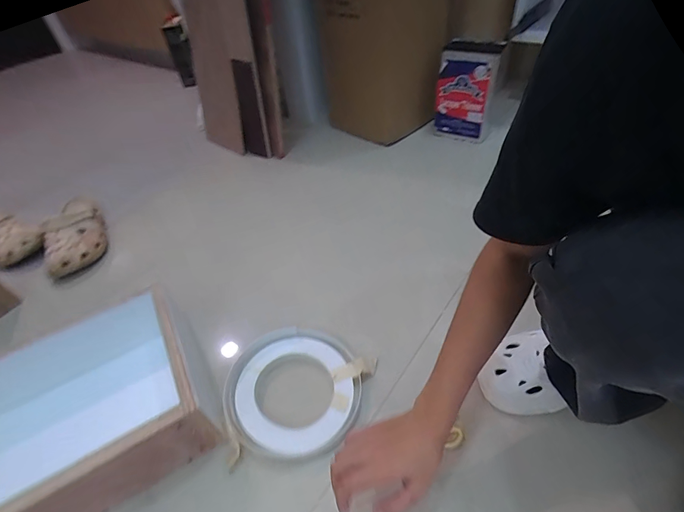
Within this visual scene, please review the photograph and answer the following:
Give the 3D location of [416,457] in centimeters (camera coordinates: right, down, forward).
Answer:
(8.2, 22.4, 39.5)

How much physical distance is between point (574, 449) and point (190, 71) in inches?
71.97

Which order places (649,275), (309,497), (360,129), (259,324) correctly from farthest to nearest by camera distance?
(360,129)
(259,324)
(309,497)
(649,275)

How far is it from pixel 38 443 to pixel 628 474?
829 mm

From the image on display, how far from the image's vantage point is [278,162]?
106.8 centimetres

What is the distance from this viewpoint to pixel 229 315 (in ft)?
3.483

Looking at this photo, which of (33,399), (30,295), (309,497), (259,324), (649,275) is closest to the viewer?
(649,275)

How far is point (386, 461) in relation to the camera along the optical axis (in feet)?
1.263

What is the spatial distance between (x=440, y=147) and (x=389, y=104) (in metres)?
0.402

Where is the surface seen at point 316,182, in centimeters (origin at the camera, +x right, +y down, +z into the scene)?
(-8.0, -23.1, 111.9)

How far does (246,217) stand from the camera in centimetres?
110.1

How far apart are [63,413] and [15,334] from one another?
0.364 metres

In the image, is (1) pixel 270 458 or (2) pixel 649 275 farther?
(1) pixel 270 458

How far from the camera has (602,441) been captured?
487 millimetres

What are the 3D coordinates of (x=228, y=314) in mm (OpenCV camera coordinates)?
(-338, 175, 1060)

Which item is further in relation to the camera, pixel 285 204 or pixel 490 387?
pixel 285 204

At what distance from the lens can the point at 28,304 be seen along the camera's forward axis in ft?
2.588

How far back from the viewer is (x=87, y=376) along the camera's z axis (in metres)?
0.593

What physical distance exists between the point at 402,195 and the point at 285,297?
1.630ft

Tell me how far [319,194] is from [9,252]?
2.595 ft

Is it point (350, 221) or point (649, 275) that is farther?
point (350, 221)

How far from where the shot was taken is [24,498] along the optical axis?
39.0 centimetres

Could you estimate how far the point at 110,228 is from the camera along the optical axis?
950mm
